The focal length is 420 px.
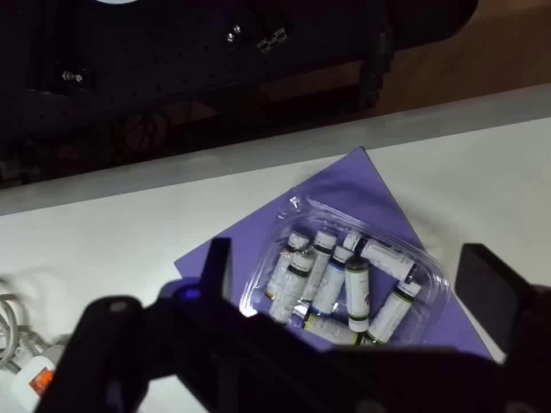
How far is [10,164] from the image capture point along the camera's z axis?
22.08 inches

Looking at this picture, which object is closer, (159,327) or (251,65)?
(159,327)

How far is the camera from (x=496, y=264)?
0.457ft

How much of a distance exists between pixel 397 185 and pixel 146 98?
304 mm

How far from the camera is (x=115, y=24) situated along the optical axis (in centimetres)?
49.0

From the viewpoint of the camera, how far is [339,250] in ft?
1.47

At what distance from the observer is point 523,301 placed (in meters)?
0.12

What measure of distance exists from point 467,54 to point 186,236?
1.08 m

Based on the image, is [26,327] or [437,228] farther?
[26,327]

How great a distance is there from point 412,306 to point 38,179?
0.50 meters

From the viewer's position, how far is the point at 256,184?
19.12 inches

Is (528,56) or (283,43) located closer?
(283,43)

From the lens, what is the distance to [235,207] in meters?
0.49

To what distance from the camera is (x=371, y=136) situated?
458mm

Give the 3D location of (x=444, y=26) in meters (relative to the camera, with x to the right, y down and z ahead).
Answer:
(0.174, -0.185, 0.438)

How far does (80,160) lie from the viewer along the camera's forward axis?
1.880 ft

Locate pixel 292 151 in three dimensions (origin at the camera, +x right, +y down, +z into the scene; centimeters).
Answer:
(1.9, -6.2, 47.5)

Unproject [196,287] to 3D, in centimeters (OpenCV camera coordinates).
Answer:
(-2.2, 2.3, 11.7)

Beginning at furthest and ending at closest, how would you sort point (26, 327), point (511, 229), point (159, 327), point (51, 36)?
1. point (26, 327)
2. point (51, 36)
3. point (511, 229)
4. point (159, 327)

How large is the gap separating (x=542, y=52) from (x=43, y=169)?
1281 millimetres

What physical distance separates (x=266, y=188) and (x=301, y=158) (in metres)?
0.05

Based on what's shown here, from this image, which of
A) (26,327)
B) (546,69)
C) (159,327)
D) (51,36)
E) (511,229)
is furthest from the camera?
(546,69)

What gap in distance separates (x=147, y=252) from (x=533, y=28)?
122.9 cm
